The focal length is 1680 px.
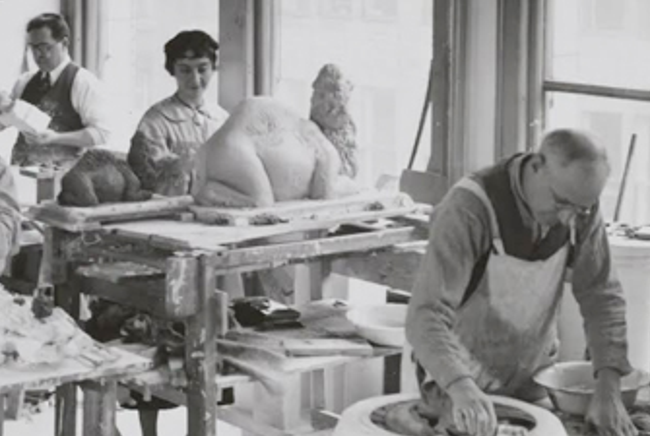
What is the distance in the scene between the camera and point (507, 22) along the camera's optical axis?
8.44 m

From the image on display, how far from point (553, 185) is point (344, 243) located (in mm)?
2058

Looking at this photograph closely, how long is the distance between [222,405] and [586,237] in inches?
120

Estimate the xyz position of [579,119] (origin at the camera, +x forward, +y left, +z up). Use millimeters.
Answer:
(8293, -1246, 485)

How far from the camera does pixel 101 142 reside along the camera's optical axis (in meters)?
10.2

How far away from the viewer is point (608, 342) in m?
5.66

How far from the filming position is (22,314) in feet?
19.8

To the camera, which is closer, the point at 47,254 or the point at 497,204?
the point at 497,204

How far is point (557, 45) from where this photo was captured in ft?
27.4

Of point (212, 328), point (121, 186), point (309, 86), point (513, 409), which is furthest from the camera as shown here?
point (309, 86)

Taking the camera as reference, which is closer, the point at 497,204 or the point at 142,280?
the point at 497,204

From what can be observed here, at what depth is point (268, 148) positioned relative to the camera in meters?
7.84

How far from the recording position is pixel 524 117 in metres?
8.44

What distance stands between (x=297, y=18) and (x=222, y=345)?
3.33 meters

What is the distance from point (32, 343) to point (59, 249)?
184 centimetres

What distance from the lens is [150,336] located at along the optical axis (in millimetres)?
7259

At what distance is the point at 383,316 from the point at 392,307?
0.21ft

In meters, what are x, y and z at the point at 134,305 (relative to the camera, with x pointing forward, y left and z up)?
(7.07, 0.81, -0.37)

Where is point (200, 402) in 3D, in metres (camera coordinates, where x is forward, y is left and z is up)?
(6.88, 0.51, -0.76)

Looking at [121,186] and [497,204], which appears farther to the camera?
[121,186]

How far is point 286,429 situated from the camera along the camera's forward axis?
864 centimetres

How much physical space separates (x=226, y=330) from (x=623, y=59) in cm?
235

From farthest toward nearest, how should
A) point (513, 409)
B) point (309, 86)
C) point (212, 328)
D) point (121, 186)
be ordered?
point (309, 86)
point (121, 186)
point (212, 328)
point (513, 409)
